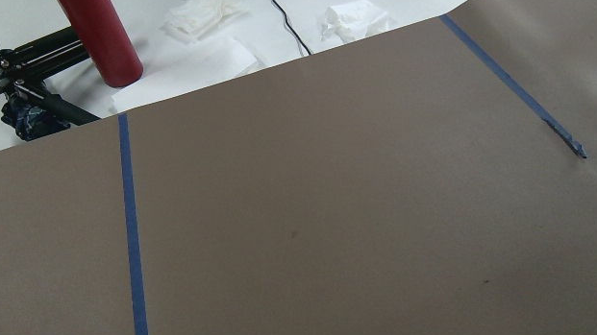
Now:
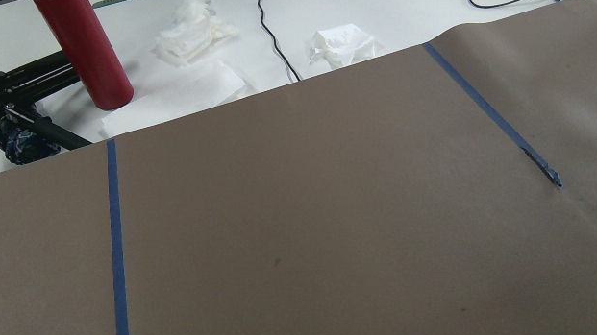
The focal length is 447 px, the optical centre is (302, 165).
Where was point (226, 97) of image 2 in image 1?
[237, 72]
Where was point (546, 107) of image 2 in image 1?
[569, 79]
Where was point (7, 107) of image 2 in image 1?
[16, 83]
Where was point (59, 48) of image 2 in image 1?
[67, 24]
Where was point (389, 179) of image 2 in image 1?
[407, 152]
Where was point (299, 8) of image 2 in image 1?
out of view
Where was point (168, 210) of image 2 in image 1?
[182, 183]
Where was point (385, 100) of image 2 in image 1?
[402, 72]
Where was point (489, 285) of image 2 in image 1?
[512, 257]
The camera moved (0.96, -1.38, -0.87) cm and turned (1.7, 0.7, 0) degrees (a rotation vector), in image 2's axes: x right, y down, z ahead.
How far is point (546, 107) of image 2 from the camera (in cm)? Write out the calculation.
Same point in image 1: (569, 79)
Lens distortion: small
Corrected for the turn = (569, 79) rotated by (-1.7, -0.7, 0) degrees = (560, 93)
Disparity in x = 560 - 546 = 14 px
Pixels from centre = 560 - 302 = 258 px
Depth = (focal length × move right - pixels from centre × move ahead) / disparity = (447 × 0.96 - 258 × (-0.87)) / 14 = (429.12 - (-224.46)) / 14 = 653.58 / 14 = 46.7 cm
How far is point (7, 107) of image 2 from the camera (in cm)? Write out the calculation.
Same point in image 1: (16, 83)
Lens distortion: small
Corrected for the turn = (16, 83) rotated by (-1.7, -0.7, 0) degrees = (10, 96)
Disparity in y = 96 - 107 = -11 px
Pixels from centre = 96 - 165 = -69 px
Depth = (focal length × move down - pixels from centre × move ahead) / disparity = (447 × (-1.38) - (-69) × (-0.87)) / (-11) = (-616.86 - 60.03) / (-11) = -676.89 / (-11) = 61.5 cm
